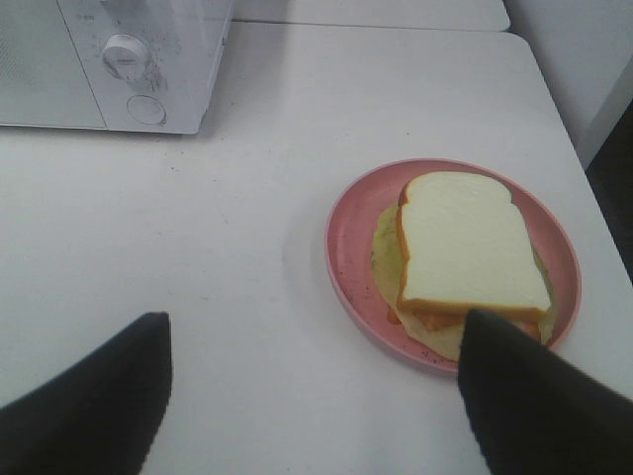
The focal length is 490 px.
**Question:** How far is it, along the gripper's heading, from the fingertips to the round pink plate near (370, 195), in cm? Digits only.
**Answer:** 33.6

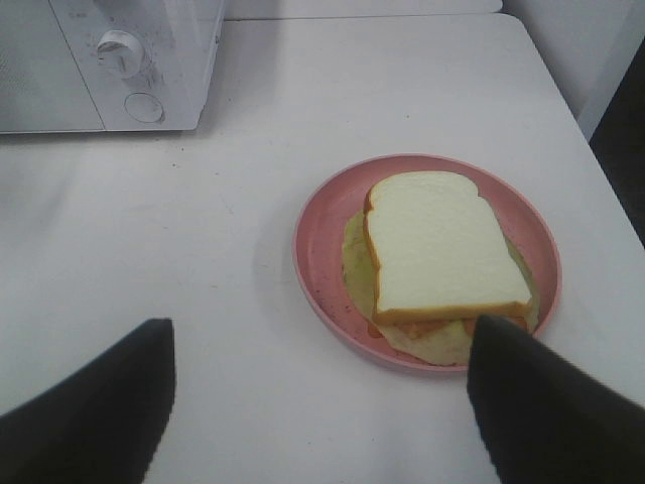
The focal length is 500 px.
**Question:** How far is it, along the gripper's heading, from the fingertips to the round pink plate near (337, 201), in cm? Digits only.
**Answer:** 33.2

